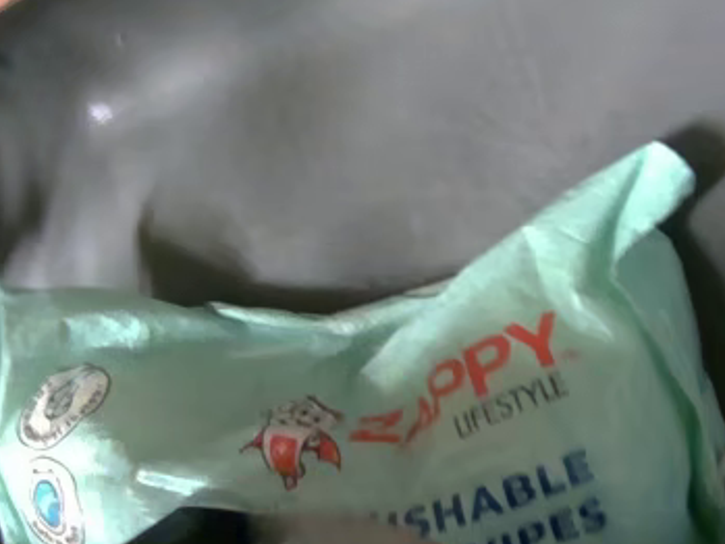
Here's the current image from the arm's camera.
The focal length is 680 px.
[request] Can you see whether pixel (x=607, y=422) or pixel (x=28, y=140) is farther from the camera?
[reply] pixel (x=28, y=140)
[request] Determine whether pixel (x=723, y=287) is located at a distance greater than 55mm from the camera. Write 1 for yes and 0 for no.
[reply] 1
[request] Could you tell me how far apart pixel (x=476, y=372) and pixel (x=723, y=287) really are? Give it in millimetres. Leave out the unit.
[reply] 40
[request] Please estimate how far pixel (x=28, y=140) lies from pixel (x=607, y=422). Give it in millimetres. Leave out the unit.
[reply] 113
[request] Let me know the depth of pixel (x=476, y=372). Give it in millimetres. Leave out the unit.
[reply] 76
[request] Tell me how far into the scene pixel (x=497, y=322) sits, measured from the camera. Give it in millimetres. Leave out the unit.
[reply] 78
